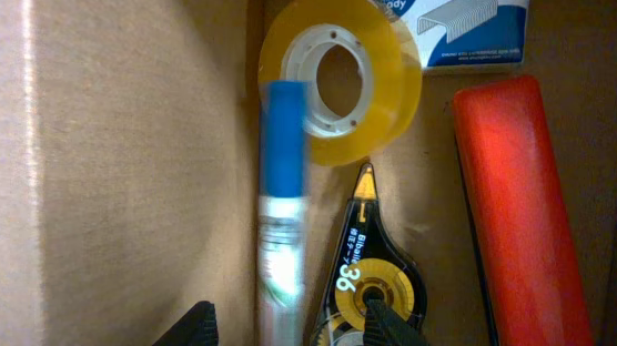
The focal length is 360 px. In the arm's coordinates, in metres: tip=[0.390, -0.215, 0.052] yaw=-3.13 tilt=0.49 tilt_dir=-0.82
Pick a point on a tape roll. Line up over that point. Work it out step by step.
Tape roll: at (330, 19)
Going straight down, the gripper lands at: (331, 269)
Gap right in the picture ≈ 0.001 m
Gap up in the picture ≈ 0.087 m
Picture right, in the arm's axes = (cos(yaw), sin(yaw)) = (cos(-3.13), sin(-3.13)) = (-1.000, -0.012)
Picture up, in the arm's axes = (-sin(yaw), cos(yaw)) = (0.012, -1.000)
Move = gap right · picture right + gap up · picture up = 0.001 · (-1.000, -0.012) + 0.087 · (0.012, -1.000) = (0.000, -0.087) m
Target = tip + move = (0.390, -0.215) + (0.000, -0.087) = (0.390, -0.302) m
Distance to move = √(0.000² + (-0.087)²) = 0.087 m
Lined up already (within 0.02 m)? 0.087 ≥ 0.02, so no
